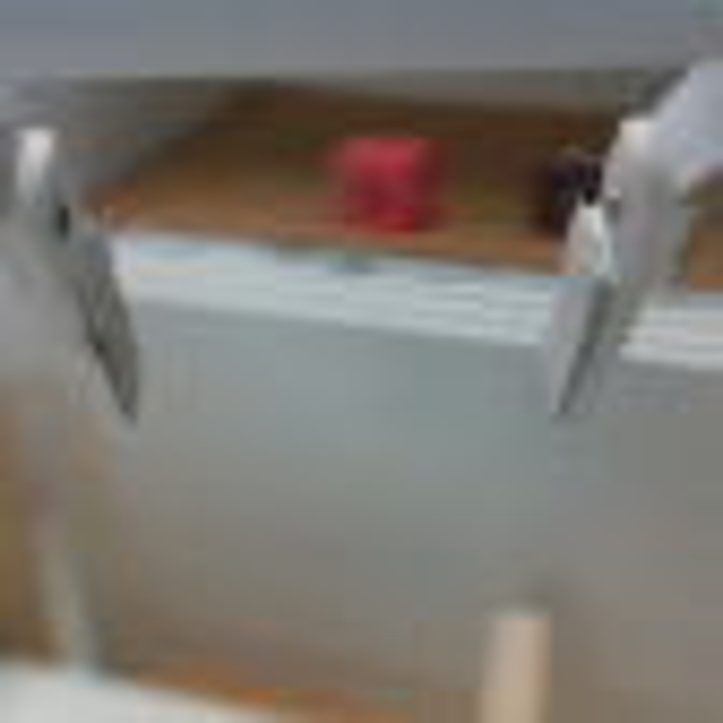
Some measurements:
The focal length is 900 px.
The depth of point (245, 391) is 295 millimeters.
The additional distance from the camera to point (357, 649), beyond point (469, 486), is 44 millimeters.
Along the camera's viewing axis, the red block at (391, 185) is 407 millimeters out.
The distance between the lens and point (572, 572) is 297 millimeters.
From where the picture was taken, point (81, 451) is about 320 millimeters away.
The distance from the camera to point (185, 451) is 313 millimeters.
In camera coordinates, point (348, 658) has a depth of 340 millimeters.
